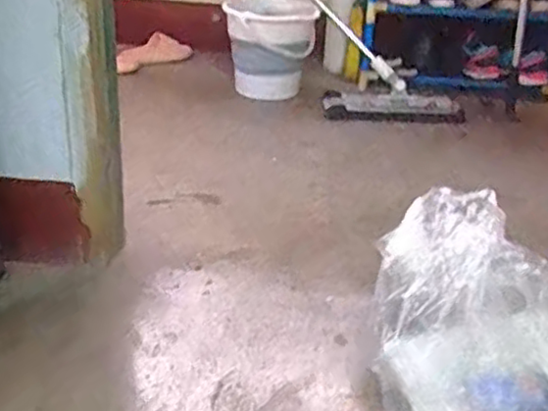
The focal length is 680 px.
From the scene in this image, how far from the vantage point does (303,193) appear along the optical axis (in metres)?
1.35

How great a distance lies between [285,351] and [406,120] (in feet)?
2.79

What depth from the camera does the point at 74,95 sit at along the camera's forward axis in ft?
3.23

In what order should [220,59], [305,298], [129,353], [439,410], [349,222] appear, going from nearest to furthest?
[439,410]
[129,353]
[305,298]
[349,222]
[220,59]

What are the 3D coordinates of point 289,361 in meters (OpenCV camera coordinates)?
(0.021, 0.215, 0.952)

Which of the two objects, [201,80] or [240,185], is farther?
[201,80]

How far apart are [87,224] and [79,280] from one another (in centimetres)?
8.8

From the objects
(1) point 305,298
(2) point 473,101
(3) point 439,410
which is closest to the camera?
(3) point 439,410

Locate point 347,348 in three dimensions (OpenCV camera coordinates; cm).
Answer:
(10.3, 20.1, 97.1)

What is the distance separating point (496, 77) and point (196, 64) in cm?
82.6

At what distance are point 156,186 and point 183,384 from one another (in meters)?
0.50

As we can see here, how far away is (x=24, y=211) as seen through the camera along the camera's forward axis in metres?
1.05

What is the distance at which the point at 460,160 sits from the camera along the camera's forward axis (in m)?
1.44

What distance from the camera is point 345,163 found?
1.45 metres

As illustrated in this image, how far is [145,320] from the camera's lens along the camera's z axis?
100.8 centimetres

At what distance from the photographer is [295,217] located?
1266mm

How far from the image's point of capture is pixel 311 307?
1047mm

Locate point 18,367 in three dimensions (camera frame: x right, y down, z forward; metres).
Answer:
(-0.345, 0.218, 0.911)

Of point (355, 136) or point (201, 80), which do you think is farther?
point (201, 80)

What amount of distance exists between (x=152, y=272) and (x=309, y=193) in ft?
1.26

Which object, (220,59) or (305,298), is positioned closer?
(305,298)

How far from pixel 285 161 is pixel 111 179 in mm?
507

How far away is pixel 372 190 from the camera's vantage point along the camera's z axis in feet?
4.37
